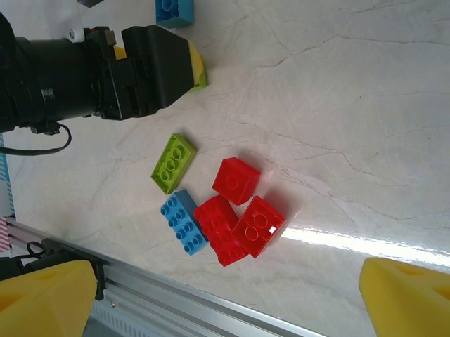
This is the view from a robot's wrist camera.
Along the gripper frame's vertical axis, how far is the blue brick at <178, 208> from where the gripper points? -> Down by 9.5 cm.
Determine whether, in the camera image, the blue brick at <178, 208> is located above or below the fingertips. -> Above.
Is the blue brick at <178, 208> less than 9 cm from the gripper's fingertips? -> Nope.
